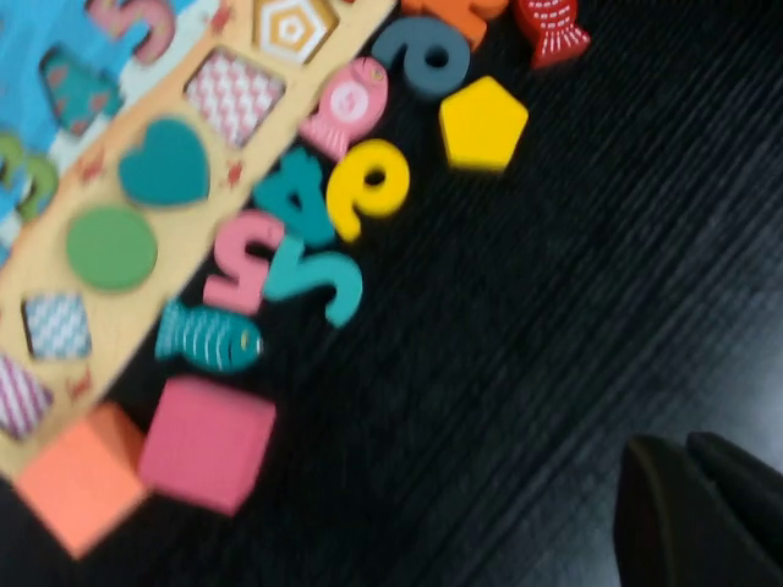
camera to the pentagon distance pls
Report lengths in inches.
=> 11.6 inches.
Width across the pentagon, please. Report lengths in inches.
=> 1.3 inches.
